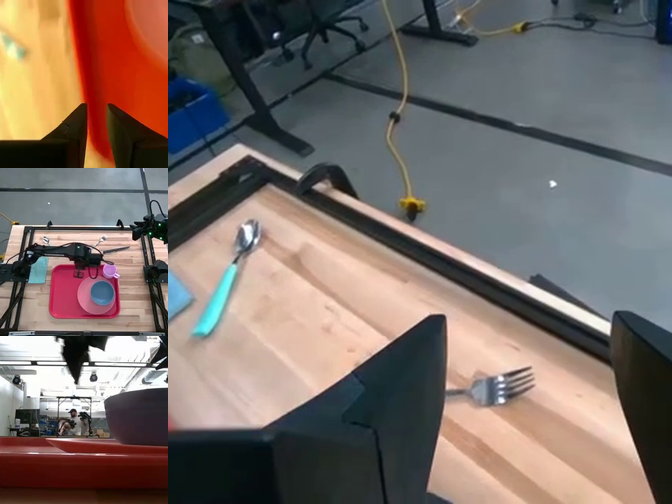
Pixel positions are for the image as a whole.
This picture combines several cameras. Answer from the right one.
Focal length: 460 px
- how far up or down should you move the gripper, in its own frame, to line up on the fork @ (490, 386) (centimeters)? No need to be exact.
- Move 22 cm down.
- i need the depth for the fork @ (490, 386)
(Unit: centimeters) No need to be exact.
- Its depth is about 43 cm.
